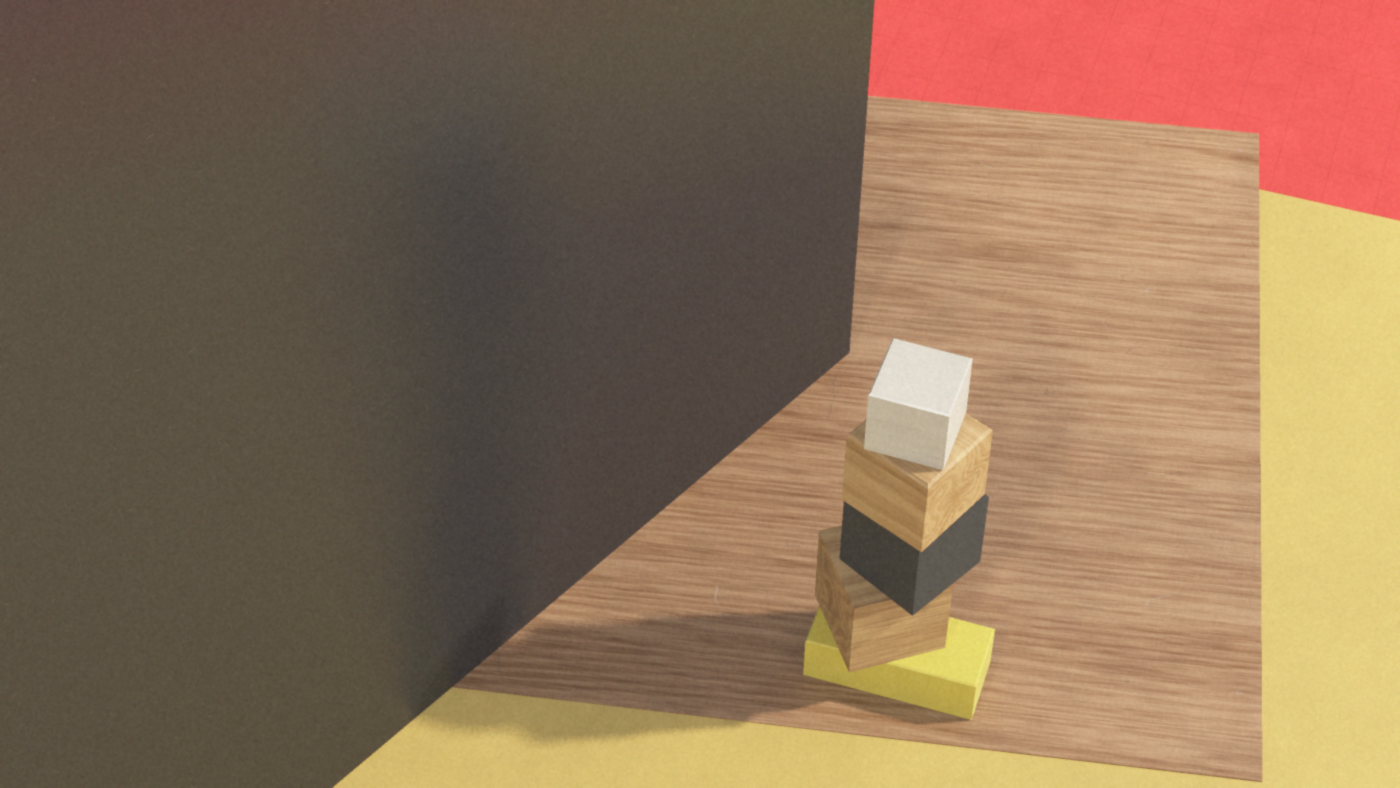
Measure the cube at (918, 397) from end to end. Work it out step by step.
Actual size ~ 3.5 cm
Opposite edges: (902, 458), (932, 348)
Apparent size = sqrt((932 - 902)**2 + (458 - 348)**2) = 114 px
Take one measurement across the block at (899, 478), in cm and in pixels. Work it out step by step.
Actual size ~ 4.4 cm
Opposite edges: (844, 475), (984, 485)
Apparent size = sqrt((984 - 844)**2 + (485 - 475)**2) = 140 px
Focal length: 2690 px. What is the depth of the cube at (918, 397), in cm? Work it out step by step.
Depth = focal length * actual size / apparent size = 2690 * 3.5 / 114 = 82.6 cm
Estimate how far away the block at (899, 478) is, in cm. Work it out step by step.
Depth = focal length * actual size / apparent size = 2690 * 4.4 / 140 = 84.5 cm
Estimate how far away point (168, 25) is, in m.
0.635
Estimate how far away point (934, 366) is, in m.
0.815
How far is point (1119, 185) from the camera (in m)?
1.081
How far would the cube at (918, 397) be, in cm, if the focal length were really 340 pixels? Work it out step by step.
Depth = focal length * actual size / apparent size = 340 * 3.5 / 114 = 10.4 cm
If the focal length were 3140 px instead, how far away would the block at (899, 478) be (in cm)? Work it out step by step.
Depth = focal length * actual size / apparent size = 3140 * 4.4 / 140 = 98.7 cm
